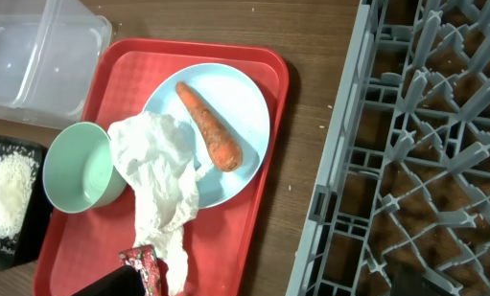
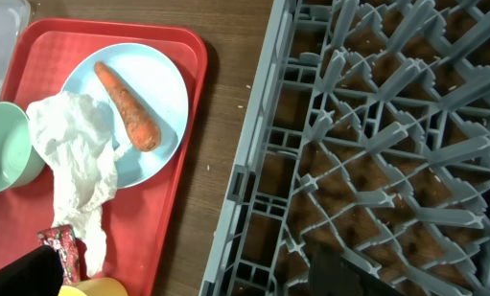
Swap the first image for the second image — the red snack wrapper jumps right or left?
Left.

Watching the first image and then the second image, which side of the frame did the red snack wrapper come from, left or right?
Right.

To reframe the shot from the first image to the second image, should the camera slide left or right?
Right.

